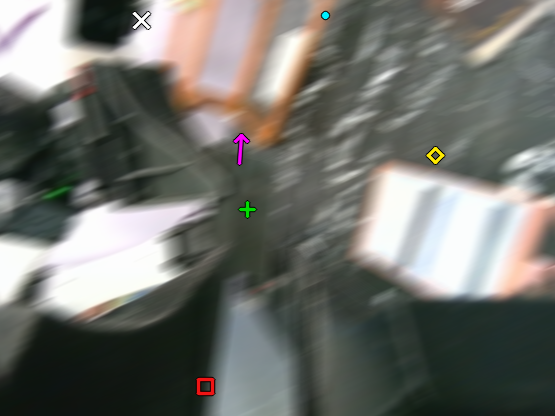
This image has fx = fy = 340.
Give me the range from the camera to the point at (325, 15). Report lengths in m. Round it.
0.46 meters

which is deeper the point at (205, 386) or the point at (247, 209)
the point at (247, 209)

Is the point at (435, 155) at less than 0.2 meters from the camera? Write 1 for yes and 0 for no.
0

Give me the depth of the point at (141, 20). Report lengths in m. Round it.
0.25 meters

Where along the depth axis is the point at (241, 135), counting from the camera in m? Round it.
0.68 meters

